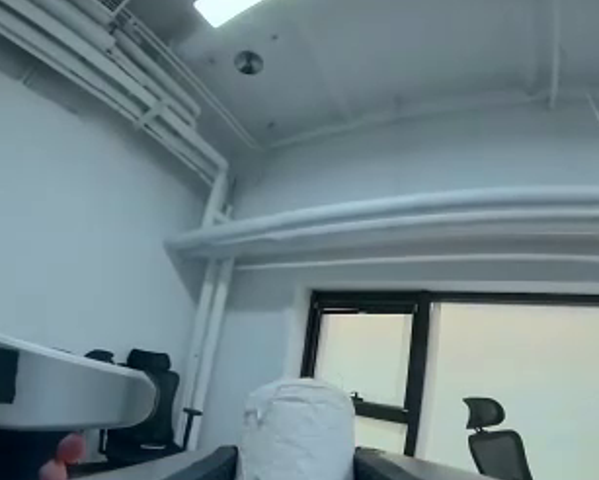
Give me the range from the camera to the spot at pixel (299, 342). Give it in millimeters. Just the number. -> 2145
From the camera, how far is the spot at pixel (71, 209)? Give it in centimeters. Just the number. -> 174.6
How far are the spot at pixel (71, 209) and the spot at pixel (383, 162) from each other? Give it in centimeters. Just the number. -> 219.5
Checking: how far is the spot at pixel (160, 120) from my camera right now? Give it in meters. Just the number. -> 2.025
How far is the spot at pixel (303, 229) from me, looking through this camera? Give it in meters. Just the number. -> 1.828
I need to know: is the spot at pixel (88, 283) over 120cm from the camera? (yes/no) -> yes
